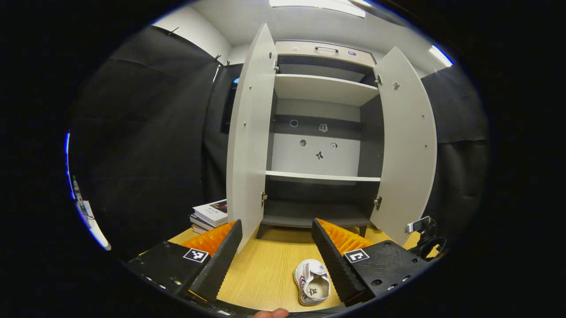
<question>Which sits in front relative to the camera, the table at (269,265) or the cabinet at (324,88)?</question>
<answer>the table</answer>
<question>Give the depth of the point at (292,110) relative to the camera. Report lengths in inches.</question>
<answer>26.4 in</answer>
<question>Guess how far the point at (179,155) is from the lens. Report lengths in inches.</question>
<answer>26.7 in</answer>
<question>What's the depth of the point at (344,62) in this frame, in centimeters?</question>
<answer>42.0 cm</answer>
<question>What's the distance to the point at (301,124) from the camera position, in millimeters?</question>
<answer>670 mm</answer>
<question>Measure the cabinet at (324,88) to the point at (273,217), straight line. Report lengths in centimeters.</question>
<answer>61.3 cm</answer>
